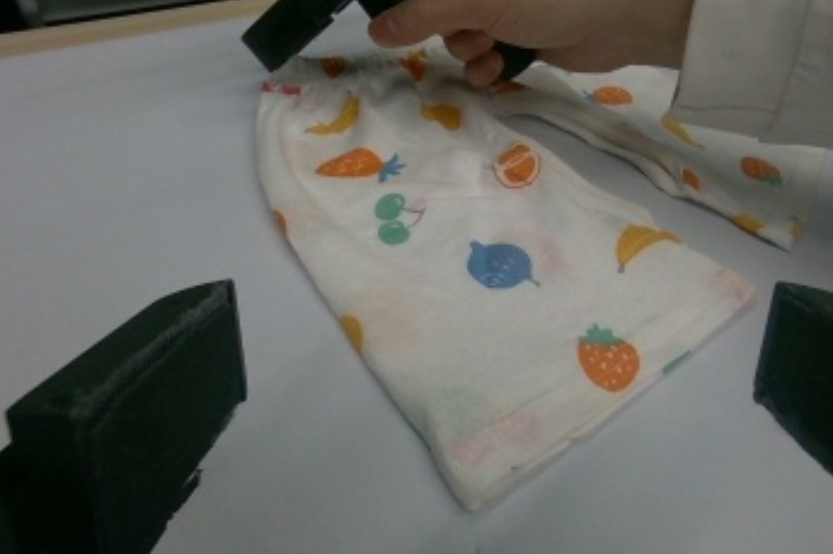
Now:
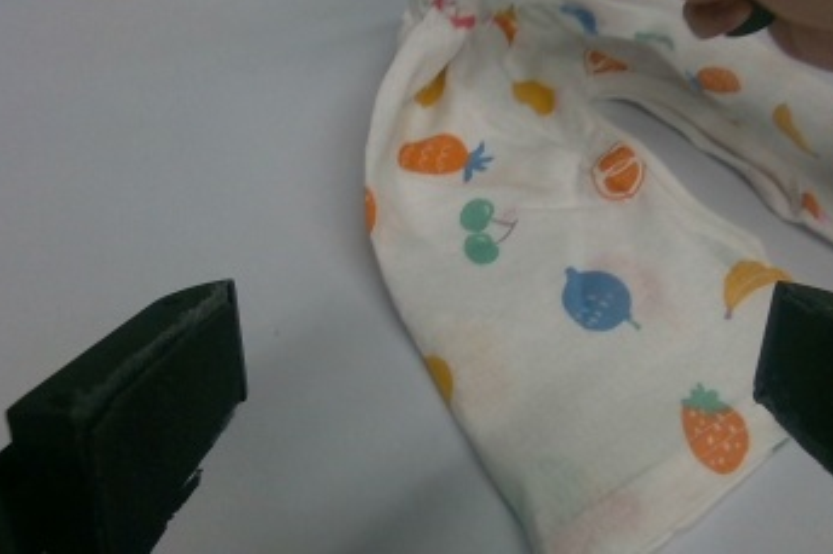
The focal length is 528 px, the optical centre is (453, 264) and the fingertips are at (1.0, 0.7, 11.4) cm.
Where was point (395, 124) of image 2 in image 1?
[315, 143]
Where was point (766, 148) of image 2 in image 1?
[652, 142]
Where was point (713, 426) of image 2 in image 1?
[606, 355]
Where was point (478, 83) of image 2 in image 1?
[389, 109]
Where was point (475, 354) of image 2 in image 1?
[385, 310]
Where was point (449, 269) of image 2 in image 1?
[363, 250]
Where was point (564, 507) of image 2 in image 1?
[465, 424]
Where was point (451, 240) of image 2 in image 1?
[366, 227]
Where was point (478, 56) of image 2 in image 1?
[388, 90]
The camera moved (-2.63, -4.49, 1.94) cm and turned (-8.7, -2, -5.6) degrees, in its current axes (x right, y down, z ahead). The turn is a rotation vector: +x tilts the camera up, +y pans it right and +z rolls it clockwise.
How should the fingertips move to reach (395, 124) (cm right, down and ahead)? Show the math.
Match in image 1: (315, 143)
Lens distortion: small
Without the rotation = (315, 143) rotated by (8.7, 2, 5.6) degrees = (345, 44)
Shift in y = 44 - 124 = -80 px
Pixels from centre = 44 - 264 = -220 px
Depth = (focal length * move down - pixels from centre * move ahead) / shift = (528 * (-4.49) - (-220) * 1.94) / (-80) = (-2370.72 - (-426.8)) / (-80) = -1943.92 / (-80) = 24.3 cm
Right of the camera = (x - centre x) * depth / focal length = (395 - 453) * 24.3 / 528 = -2.7 cm
Down from the camera = (y - centre y) * depth / focal length = (124 - 264) * 24.3 / 528 = -6.4 cm
From the fingertips = (right, down, depth) - fingertips = (-2.7, -6.4, 24.3) - (1.0, 0.7, 11.4) = (-3.7, -7.1, 12.9) cm
Would the fingertips close on that exact spot? no
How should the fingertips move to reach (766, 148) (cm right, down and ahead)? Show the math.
Match in image 1: (652, 142)
Lens distortion: small
Without the rotation = (652, 142) rotated by (8.7, 2, 5.6) degrees = (699, 74)
Shift in y = 74 - 148 = -74 px
Pixels from centre = 74 - 264 = -190 px
Depth = (focal length * move down - pixels from centre * move ahead) / shift = (528 * (-4.49) - (-190) * 1.94) / (-74) = (-2370.72 - (-368.6)) / (-74) = -2002.12 / (-74) = 27.1 cm
Right of the camera ~ 16.3 cm
Down from the camera ~ -6.0 cm
From the fingertips = (right, down, depth) - fingertips = (16.3, -6.0, 27.1) - (1.0, 0.7, 11.4) = (15.3, -6.7, 15.7) cm
Would the fingertips close on that exact spot? no
